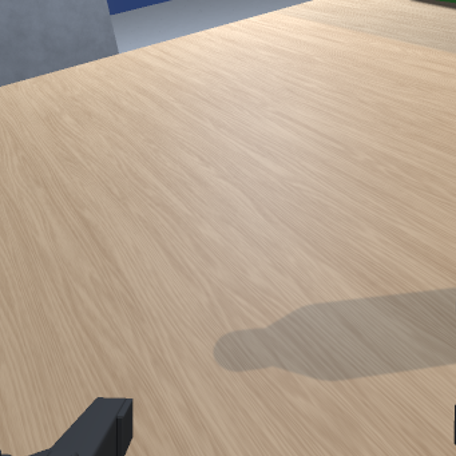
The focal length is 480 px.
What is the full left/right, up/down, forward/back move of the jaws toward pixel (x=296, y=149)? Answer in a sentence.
In gripper coordinates, the offset from the fingertips to pixel (x=296, y=149) is 2.4 in right, 5.8 in up and 15.0 in forward.

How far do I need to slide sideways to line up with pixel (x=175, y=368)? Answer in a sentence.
Seen from the wrist camera, pixel (x=175, y=368) is offset from the fingertips by 2.0 in left.

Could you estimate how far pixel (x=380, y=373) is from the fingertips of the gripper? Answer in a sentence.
From the end effector fingertips to pixel (x=380, y=373) it is 6.4 in.

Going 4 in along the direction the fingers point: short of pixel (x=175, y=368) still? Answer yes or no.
yes

